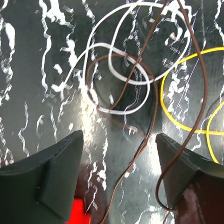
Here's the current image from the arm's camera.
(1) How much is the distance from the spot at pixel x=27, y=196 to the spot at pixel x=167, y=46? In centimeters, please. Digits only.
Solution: 18.2
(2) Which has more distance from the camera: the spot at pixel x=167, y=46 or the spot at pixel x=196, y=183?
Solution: spot at pixel x=167, y=46
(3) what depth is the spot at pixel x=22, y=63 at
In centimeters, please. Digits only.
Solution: 21.3
